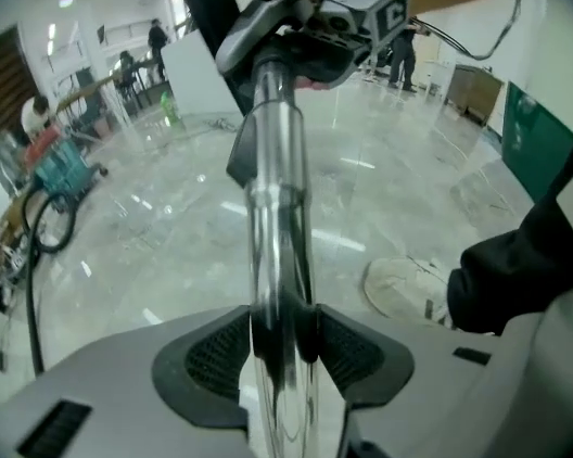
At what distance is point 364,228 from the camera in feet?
1.19

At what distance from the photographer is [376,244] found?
0.34 metres

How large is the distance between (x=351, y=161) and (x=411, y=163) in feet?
0.87

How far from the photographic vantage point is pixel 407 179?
464mm

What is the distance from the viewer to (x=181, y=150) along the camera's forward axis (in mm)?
639

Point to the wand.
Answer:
(276,169)

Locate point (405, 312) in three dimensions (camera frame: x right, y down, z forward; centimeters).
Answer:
(19.8, 13.9, 22.2)

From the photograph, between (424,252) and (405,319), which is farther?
(424,252)

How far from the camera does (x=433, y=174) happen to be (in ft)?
1.60

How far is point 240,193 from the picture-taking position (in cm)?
43.7

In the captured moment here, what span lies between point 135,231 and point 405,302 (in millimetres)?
661

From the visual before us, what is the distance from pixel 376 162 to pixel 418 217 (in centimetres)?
25.4

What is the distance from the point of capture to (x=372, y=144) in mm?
594

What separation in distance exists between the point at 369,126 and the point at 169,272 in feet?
3.35

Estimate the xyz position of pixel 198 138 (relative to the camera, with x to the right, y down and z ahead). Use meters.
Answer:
(-0.444, -0.457, 0.701)

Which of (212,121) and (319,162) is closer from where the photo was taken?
(319,162)

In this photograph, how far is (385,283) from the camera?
24.4cm

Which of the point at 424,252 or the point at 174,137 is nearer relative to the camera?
the point at 424,252
